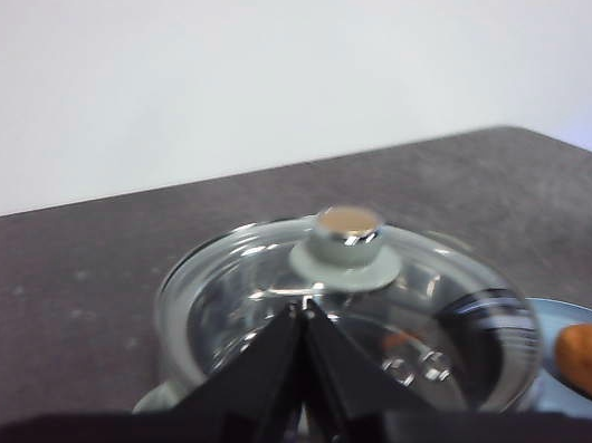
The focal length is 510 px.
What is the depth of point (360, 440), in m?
0.064
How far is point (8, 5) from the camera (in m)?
0.606
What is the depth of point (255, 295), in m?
0.392
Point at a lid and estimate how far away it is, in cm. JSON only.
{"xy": [432, 315], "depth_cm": 38.4}
